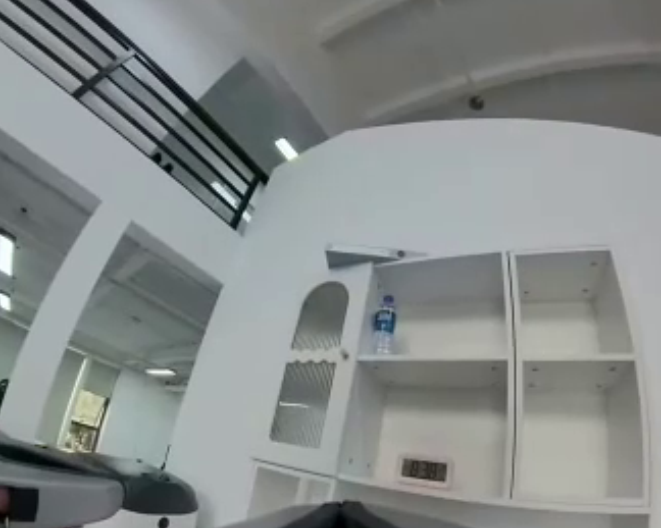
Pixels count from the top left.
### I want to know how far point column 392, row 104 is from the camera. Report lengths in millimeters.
approximately 4344 mm

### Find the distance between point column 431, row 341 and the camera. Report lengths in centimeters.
approximately 96.4 cm

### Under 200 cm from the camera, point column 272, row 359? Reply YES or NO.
YES

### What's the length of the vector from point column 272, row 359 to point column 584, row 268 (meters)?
approximately 1.287 m

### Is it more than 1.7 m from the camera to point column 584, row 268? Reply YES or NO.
NO

